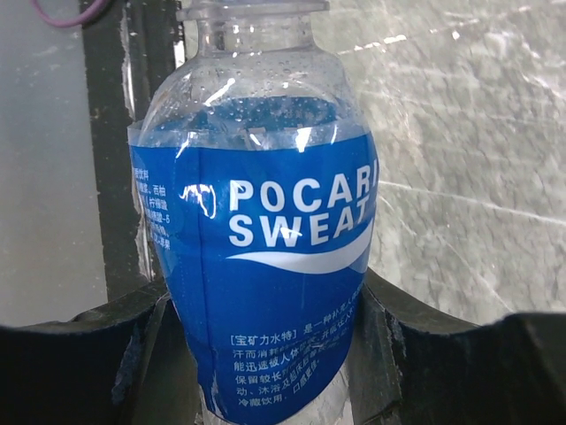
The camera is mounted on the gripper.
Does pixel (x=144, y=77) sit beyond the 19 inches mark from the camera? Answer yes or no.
no
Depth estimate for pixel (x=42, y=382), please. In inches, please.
It's 1.2 inches away.
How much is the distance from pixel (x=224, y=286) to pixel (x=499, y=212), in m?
Somewhere around 0.288 meters.
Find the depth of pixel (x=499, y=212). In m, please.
Close to 0.287 meters.
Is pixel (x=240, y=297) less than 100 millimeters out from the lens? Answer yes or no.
yes
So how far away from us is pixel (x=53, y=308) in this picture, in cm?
It's 37.4 centimeters away.
